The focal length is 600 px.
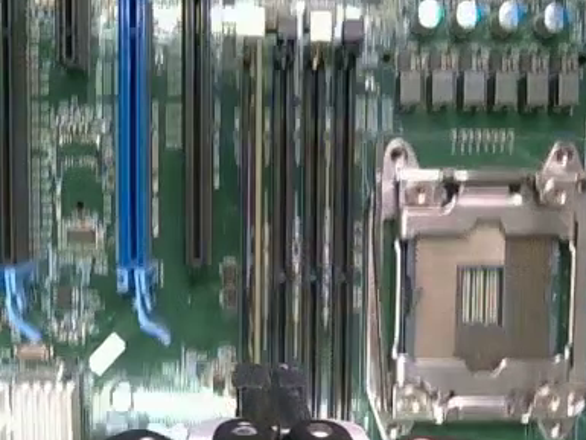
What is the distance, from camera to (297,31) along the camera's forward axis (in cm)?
18.1

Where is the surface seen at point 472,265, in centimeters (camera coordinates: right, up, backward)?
(6.0, -1.5, -20.8)

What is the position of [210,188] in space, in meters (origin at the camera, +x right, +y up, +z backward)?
(-0.028, 0.011, -0.200)

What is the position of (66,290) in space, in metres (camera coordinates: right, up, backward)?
(-0.077, -0.024, -0.197)

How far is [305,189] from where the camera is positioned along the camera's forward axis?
202mm

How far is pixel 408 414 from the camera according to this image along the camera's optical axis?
0.684 feet

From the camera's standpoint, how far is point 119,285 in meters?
0.19

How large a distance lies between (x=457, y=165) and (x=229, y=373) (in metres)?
0.10

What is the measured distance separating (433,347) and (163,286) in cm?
9.3

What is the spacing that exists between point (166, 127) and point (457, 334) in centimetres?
12.0

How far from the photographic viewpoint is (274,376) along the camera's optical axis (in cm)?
14.8

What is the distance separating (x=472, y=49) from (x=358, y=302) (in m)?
0.09

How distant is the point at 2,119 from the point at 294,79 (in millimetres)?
98

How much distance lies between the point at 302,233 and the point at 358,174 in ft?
0.09

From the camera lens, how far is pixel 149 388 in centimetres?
20.4

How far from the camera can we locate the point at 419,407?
208mm

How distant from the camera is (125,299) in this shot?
0.20 metres

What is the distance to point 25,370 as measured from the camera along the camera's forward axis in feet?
0.65
